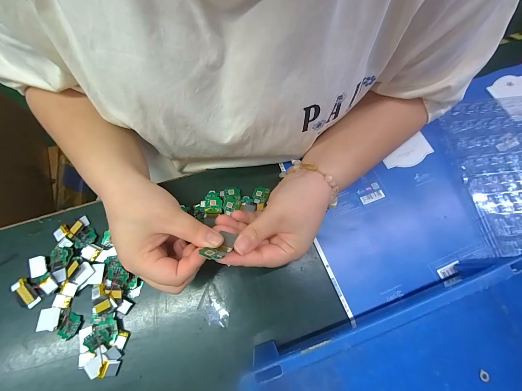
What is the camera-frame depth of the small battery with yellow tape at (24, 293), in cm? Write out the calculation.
Opposite edges: (16, 281), (36, 305)
Real span parallel to the image plane ≈ 3.5 cm
Apparent span = √((36 - 16)² + (305 - 281)²) = 31 px
Focal length ≈ 240 px
Distance from the camera = focal length × real span / apparent span = 240 × 3.5 / 31 = 27.1 cm
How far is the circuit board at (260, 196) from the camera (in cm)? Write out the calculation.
Opposite edges: (263, 187), (257, 204)
Real span parallel to the image plane ≈ 2.3 cm
Apparent span = √((263 - 257)² + (204 - 187)²) = 18 px
Distance from the camera = focal length × real span / apparent span = 240 × 2.3 / 18 = 30.7 cm
